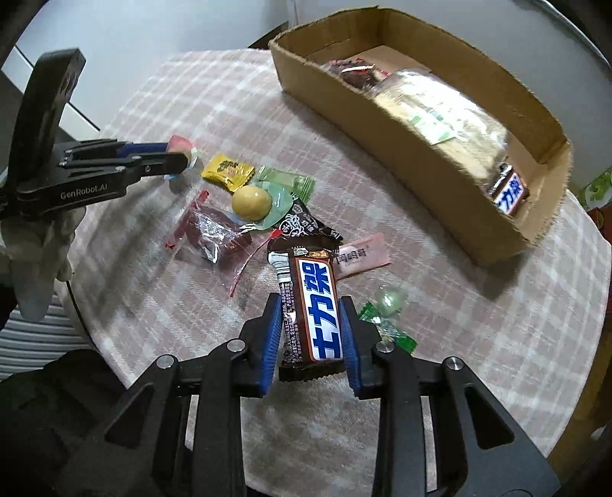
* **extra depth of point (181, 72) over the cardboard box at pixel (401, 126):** 14.7 centimetres
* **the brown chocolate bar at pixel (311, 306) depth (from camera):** 11.1 centimetres
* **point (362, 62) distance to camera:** 16.1 centimetres
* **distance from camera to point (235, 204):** 16.2 centimetres
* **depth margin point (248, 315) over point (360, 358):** 8.0 centimetres
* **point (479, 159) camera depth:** 12.2 centimetres
